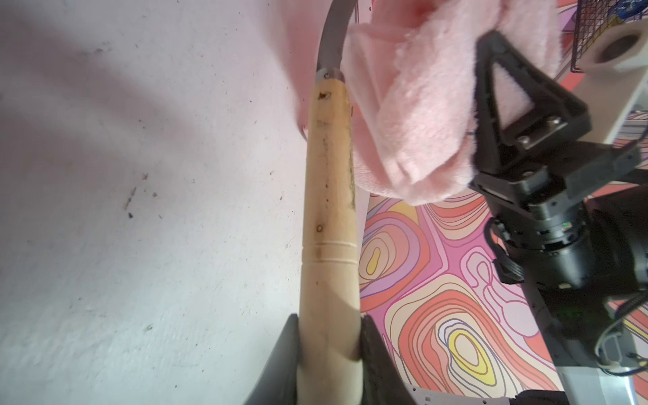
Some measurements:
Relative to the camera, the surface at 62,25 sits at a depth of 3.0 inches.
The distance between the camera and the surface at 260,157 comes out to 7.3 inches.
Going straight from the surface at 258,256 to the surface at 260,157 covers 3.2 inches.
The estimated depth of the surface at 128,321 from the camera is 4.2 inches.
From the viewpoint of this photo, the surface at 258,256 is 7.9 inches away.
